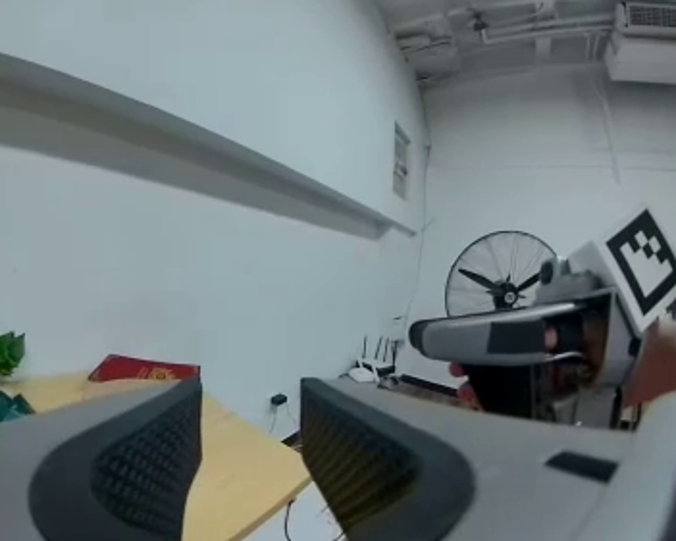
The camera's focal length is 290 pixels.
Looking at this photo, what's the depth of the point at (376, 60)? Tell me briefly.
From the viewpoint of this photo, the point at (376, 60) is 183 centimeters away.
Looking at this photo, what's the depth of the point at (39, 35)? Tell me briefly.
From the viewpoint of this photo, the point at (39, 35) is 27 centimeters away.
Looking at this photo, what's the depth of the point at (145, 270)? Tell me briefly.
From the viewpoint of this photo, the point at (145, 270) is 75 centimeters away.
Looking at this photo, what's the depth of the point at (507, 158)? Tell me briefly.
From the viewpoint of this photo, the point at (507, 158) is 266 centimeters away.
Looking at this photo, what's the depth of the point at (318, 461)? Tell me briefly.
From the viewpoint of this photo, the point at (318, 461) is 11 centimeters away.
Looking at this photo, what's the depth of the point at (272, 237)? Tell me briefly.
From the viewpoint of this photo, the point at (272, 237) is 128 centimeters away.
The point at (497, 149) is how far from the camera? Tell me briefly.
From the lens, the point at (497, 149) is about 270 centimeters away.
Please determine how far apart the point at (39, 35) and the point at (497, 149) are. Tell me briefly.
A string stretched from the point at (39, 35) to the point at (497, 149) would measure 334 centimeters.
